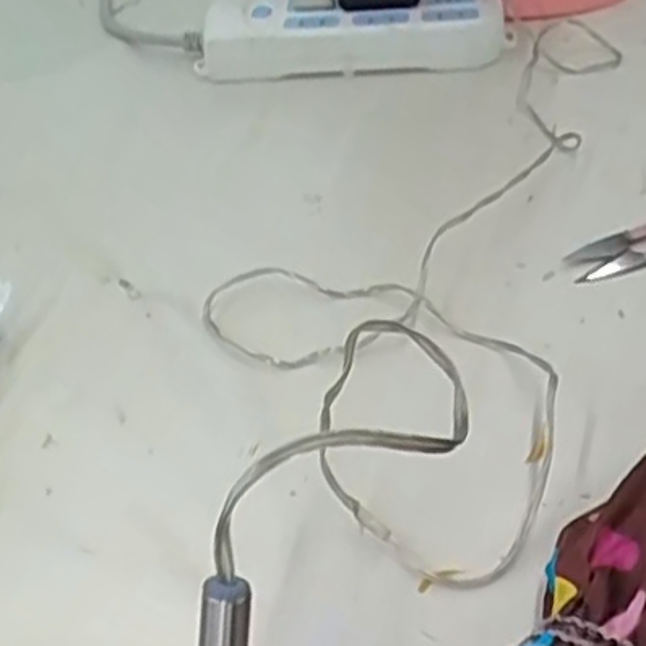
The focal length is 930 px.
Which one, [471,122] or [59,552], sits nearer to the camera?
[59,552]

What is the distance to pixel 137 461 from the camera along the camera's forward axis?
352 millimetres

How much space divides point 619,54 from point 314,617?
42.1 cm

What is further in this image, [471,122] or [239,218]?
[471,122]

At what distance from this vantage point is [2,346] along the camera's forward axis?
1.305ft

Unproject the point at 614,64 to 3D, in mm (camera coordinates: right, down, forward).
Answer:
(177, -157, 566)

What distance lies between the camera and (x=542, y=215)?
45.7cm

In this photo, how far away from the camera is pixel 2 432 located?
370mm

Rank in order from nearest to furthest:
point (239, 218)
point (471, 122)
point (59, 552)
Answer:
point (59, 552)
point (239, 218)
point (471, 122)

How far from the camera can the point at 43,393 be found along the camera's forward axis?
0.383 meters

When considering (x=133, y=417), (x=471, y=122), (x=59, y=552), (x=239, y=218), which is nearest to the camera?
(x=59, y=552)

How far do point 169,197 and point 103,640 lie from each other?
0.262 metres

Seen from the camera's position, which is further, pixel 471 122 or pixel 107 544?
pixel 471 122

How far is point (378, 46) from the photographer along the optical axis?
22.40 inches

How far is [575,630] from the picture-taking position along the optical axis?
23.2 cm

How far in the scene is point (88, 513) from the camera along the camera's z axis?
334mm

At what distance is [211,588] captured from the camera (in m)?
0.165

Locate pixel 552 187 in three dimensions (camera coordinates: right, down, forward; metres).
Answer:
(0.117, -0.069, 0.474)

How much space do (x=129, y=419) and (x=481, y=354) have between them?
0.476 ft

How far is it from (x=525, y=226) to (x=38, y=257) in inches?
9.36

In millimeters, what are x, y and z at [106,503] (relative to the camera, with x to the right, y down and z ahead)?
(-78, 65, 337)

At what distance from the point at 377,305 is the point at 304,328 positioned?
0.113 ft

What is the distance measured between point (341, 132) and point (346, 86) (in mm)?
49
